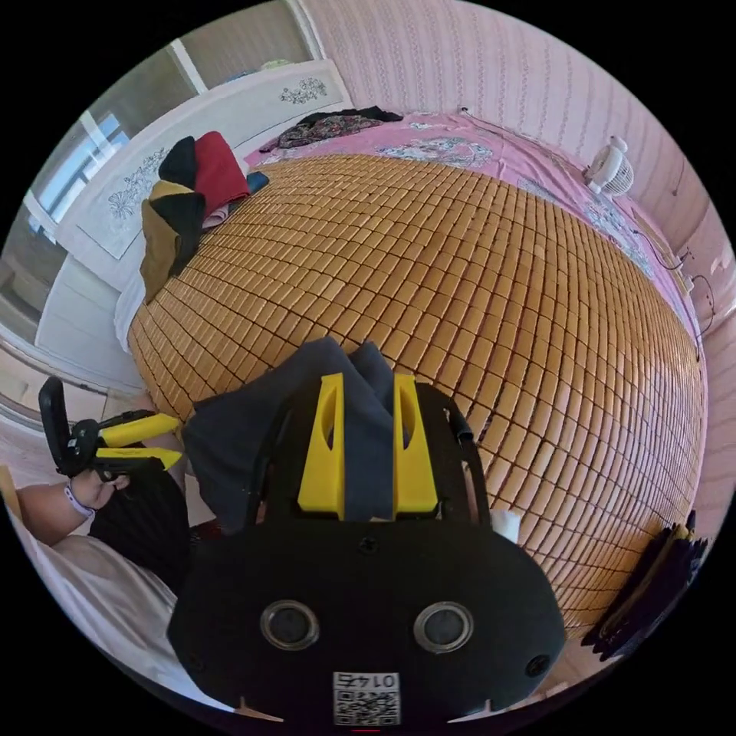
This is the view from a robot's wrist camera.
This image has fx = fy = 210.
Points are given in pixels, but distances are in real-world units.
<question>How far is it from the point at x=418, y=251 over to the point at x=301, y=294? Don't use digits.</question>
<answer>One hundred seventy-three millimetres.</answer>
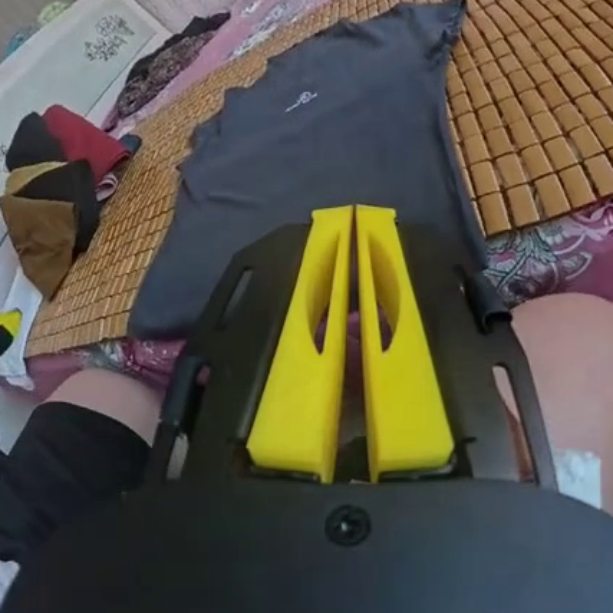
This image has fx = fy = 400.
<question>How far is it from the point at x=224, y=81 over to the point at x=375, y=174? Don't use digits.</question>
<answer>Six hundred sixty-six millimetres.</answer>
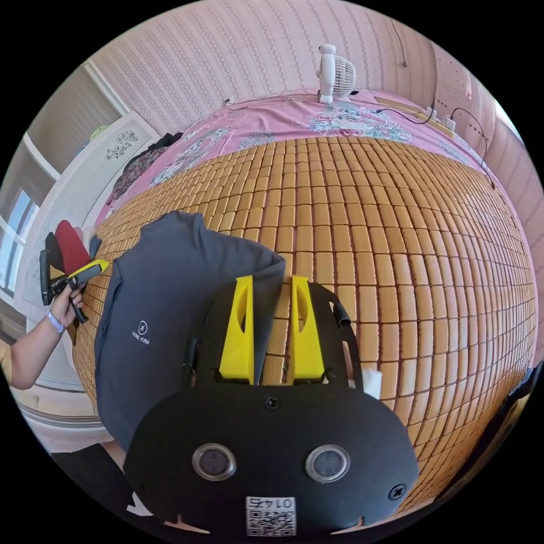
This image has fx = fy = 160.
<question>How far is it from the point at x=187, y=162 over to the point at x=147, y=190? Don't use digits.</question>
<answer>One hundred eighty-nine millimetres.</answer>
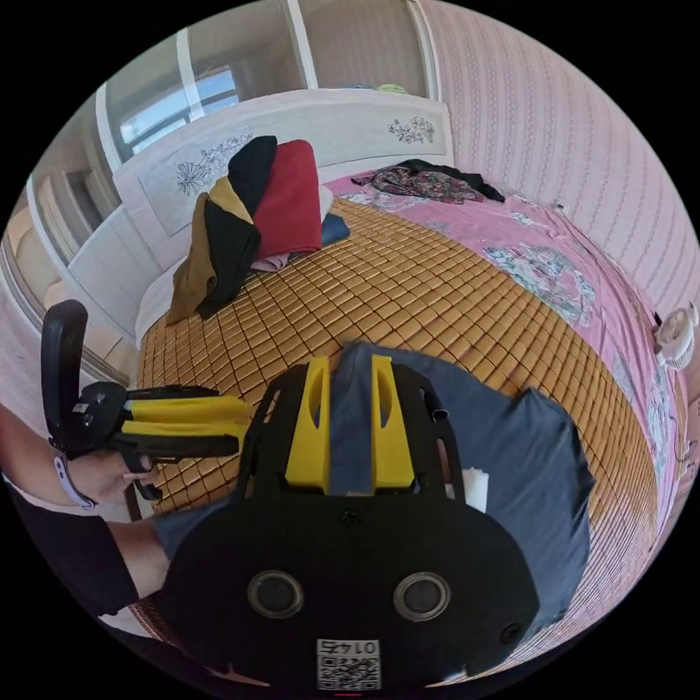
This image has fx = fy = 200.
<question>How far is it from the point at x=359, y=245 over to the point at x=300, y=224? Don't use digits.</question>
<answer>One hundred thirty-six millimetres.</answer>
